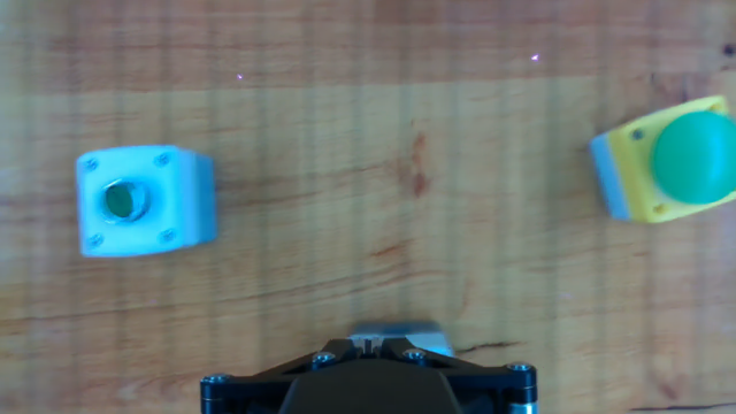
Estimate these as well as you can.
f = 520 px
Q1. Camera distance of point (316, 199)?
1. 76 centimetres 2. 44 centimetres
A1. 2

Q2. between point (308, 207) and point (658, 132) which is further from camera
1. point (308, 207) 2. point (658, 132)
A2. 1

Q3. From the viewpoint of this shot, is point (81, 352) under 80 centimetres away?
1. Yes 2. No
A3. 1

Q4. What is the direct line distance between point (658, 132) and point (316, 199)?
1. 26 centimetres 2. 42 centimetres 3. 69 centimetres
A4. 1

